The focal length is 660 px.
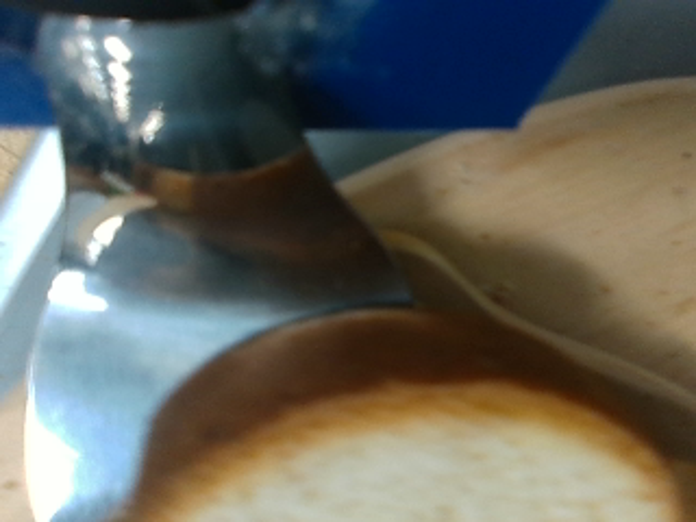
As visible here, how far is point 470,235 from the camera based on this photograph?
0.312ft

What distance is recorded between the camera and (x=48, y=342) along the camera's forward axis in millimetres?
79

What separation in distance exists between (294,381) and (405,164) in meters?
0.040

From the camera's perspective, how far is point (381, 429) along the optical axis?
61 millimetres

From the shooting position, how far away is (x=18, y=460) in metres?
0.095

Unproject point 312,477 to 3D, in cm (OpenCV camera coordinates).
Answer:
(-0.4, 2.0, 6.2)

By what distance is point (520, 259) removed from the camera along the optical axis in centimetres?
9.6

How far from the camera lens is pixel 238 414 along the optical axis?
0.213 feet

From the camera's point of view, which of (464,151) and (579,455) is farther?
(464,151)

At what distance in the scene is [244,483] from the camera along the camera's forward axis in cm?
6.3

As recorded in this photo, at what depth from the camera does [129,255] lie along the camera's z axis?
0.076m

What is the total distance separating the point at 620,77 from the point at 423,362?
0.069 metres

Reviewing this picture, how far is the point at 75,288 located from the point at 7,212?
0.135 ft

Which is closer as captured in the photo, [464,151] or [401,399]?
[401,399]

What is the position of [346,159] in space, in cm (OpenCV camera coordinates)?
(-0.2, -1.6, 10.5)
